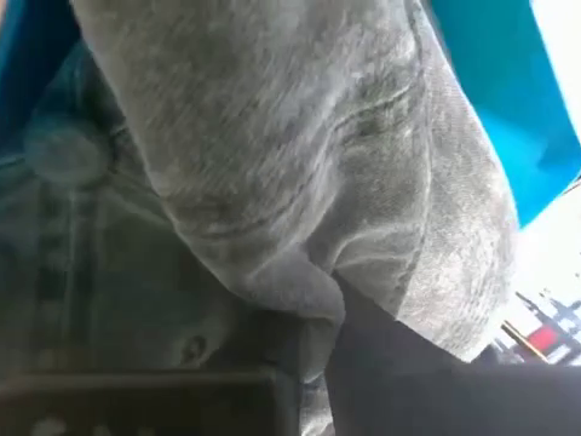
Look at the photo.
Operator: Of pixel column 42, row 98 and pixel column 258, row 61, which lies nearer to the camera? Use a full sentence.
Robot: Weighing pixel column 42, row 98 against pixel column 258, row 61 for camera distance, the nearer is pixel column 258, row 61.
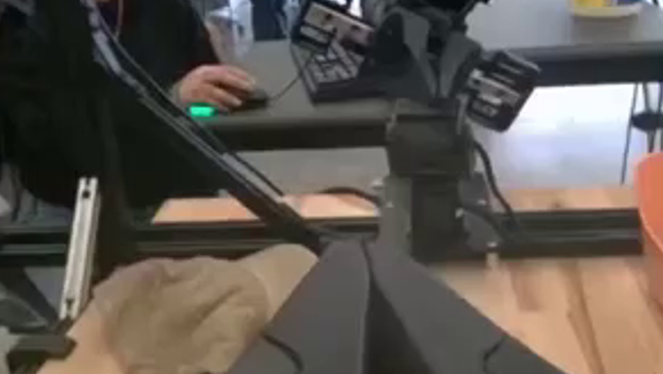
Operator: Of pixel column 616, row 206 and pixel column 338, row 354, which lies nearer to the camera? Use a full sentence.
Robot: Weighing pixel column 616, row 206 against pixel column 338, row 354 for camera distance, the nearer is pixel column 338, row 354.
